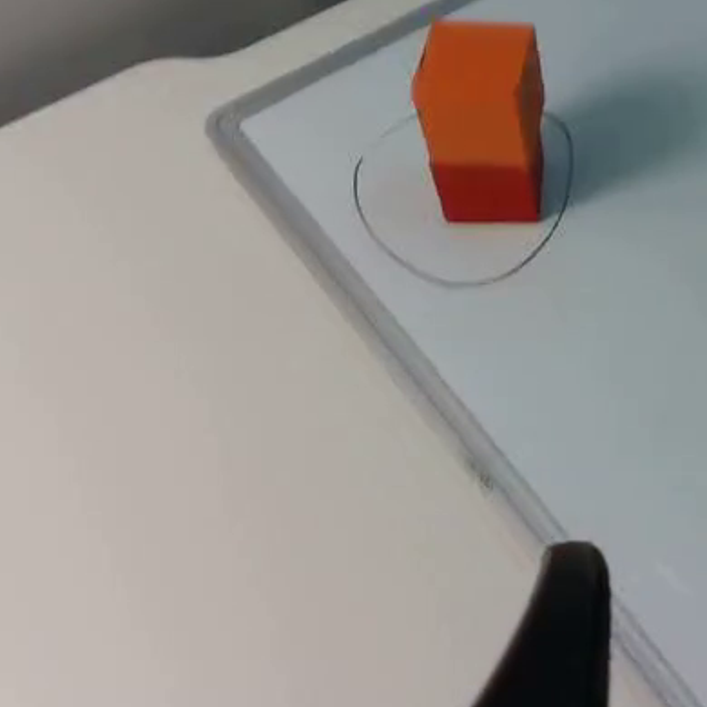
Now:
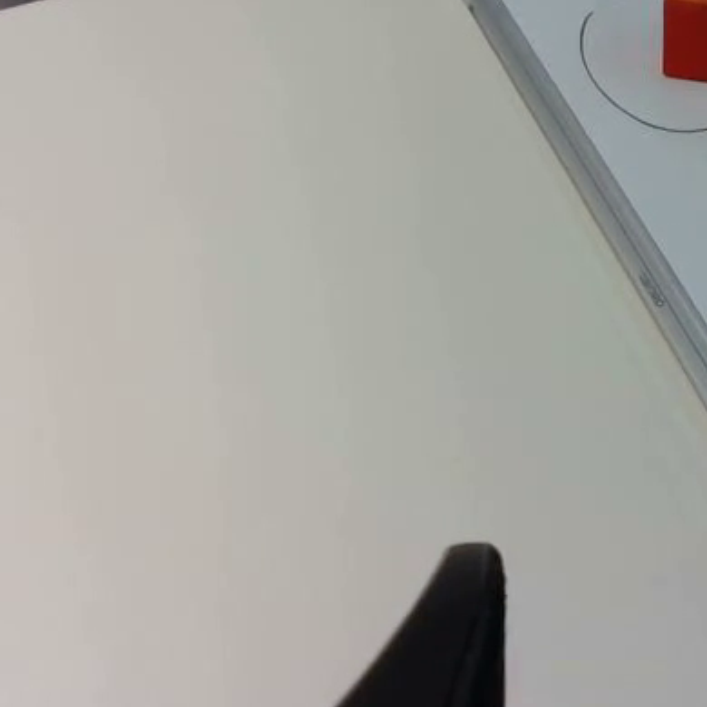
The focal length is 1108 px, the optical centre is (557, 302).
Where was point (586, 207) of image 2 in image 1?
[395, 391]
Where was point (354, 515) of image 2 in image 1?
out of view
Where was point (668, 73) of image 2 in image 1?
[450, 219]
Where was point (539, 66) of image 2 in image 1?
[318, 232]
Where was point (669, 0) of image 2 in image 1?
[434, 166]
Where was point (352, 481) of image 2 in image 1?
out of view
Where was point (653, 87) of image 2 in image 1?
[440, 237]
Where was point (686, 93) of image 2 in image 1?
[473, 238]
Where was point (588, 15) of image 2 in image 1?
[358, 162]
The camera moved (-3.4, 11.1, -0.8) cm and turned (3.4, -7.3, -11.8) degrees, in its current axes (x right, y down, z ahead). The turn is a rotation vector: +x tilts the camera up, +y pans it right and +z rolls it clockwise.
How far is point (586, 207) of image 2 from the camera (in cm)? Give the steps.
Match in image 1: (395, 391)
Lens distortion: small
Without the rotation = (395, 391) rotated by (-3.4, 7.3, 11.8) degrees = (514, 435)
Disparity in y = 435 - 207 = 228 px
Pixels from centre = 435 - 302 = 133 px
Depth = (focal length * move down - pixels from centre * move ahead) / disparity = (1108 * 11.1 - 133 * (-0.8)) / 228 = (12298.8 - (-106.4)) / 228 = 12405.2 / 228 = 54.4 cm
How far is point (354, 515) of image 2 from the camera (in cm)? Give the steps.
Match in image 1: out of view, so can't triangulate
Estimated depth: about 44.0 cm
